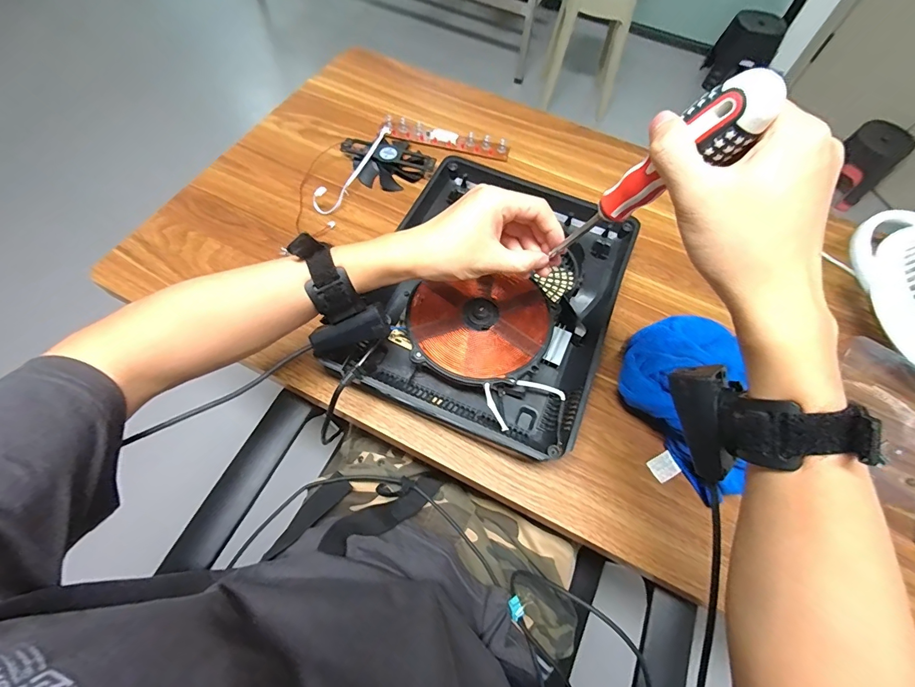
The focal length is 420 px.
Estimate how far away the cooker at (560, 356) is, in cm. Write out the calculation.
Opposite edges: (319, 360), (566, 452)
Physical size ≈ 31.6 cm
Size in the image = √((566 - 319)² + (452 - 360)²) = 264 px
Depth = focal length × physical size / size in the image = 420 × 31.6 / 264 = 50.3 cm
